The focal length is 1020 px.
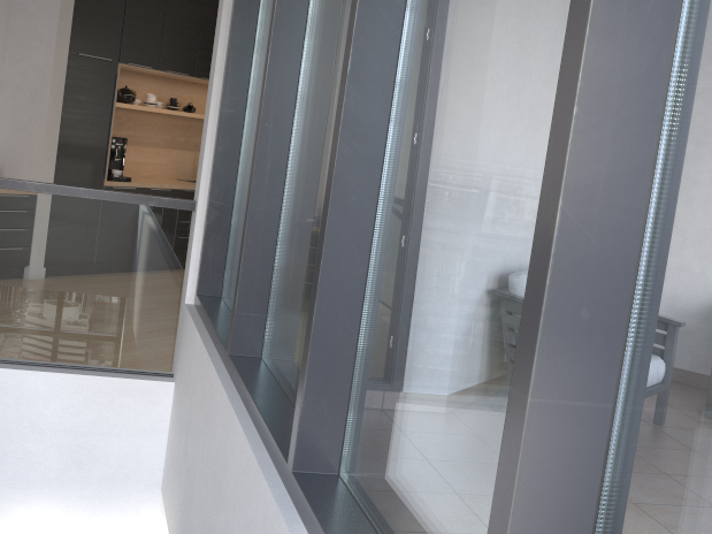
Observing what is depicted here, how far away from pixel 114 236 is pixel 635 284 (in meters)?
3.93

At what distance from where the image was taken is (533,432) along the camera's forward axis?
135cm

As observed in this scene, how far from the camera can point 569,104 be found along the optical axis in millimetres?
1309

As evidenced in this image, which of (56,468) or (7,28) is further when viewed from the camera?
(7,28)

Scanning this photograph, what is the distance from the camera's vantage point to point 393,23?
2.48 metres

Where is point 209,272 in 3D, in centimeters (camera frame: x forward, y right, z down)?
(494, -71, 2)

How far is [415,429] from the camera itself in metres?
2.11

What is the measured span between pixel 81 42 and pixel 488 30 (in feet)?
23.1

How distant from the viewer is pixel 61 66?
8220 mm

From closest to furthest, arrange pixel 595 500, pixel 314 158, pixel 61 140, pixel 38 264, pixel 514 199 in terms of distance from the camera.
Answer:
pixel 595 500, pixel 514 199, pixel 314 158, pixel 38 264, pixel 61 140

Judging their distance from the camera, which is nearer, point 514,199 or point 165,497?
point 514,199

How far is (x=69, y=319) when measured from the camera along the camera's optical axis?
497 centimetres

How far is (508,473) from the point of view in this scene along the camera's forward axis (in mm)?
1376

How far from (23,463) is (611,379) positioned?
13.6 ft

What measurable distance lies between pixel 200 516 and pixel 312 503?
145 centimetres

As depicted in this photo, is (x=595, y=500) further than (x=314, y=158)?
No

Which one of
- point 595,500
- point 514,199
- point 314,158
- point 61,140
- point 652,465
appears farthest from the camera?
point 61,140

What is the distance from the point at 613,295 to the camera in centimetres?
135

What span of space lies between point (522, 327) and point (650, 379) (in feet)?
0.57

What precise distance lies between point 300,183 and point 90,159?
5.68 m

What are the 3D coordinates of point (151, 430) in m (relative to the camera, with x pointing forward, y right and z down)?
(5.05, -1.02, 0.81)

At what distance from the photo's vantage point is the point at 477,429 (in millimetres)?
1808

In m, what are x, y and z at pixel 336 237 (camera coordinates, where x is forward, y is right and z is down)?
(2.52, -0.05, -0.07)
